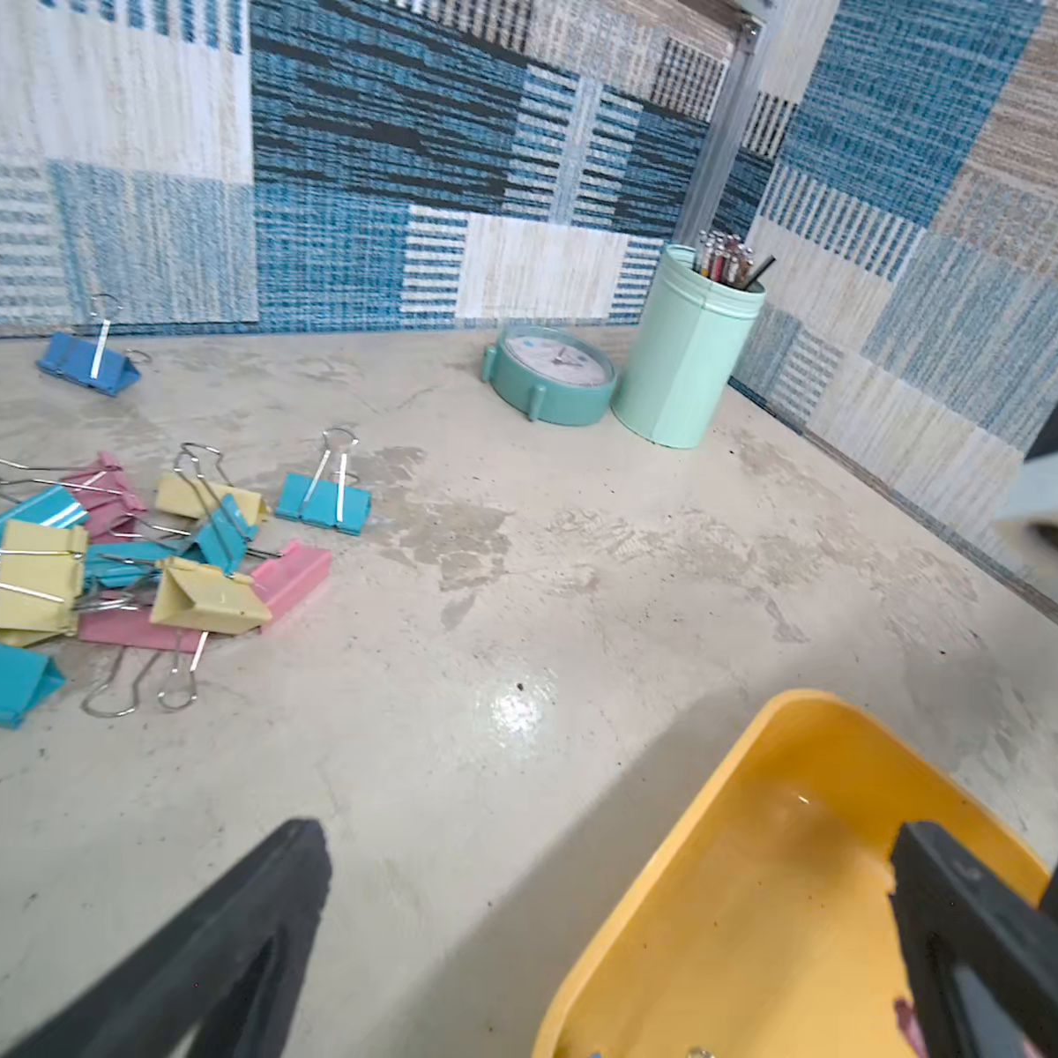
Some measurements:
Prompt: Does the yellow clip at (204, 600) miss out on being the more distant of it and the blue clip at (70, 361) from the lens?
Response: yes

Prompt: After mirroring the image horizontally, which of the two has the larger x coordinate, the binder clip at (316, 501) or the blue clip at (70, 361)?
Response: the blue clip

Prompt: In a mirror-image copy of this picture, where would the blue clip at (70, 361) be relative to the binder clip at (316, 501): right or left?
Response: right

Prompt: If the camera's view of one object were obstructed by the other after lining them up, which would be getting obstructed, the yellow clip at (204, 600) or the blue clip at (70, 361)?
Response: the blue clip

